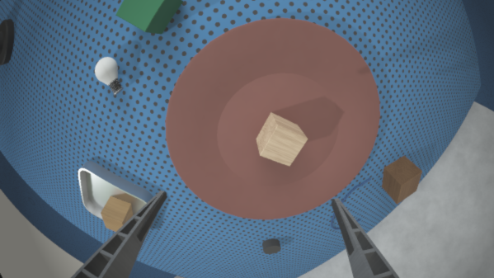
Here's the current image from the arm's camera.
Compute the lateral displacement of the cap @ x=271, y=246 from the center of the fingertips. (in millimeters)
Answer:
Right by 23mm
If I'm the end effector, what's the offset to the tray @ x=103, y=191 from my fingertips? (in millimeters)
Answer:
Left by 267mm / down by 104mm / forward by 88mm
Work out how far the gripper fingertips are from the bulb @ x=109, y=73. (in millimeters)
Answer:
186mm
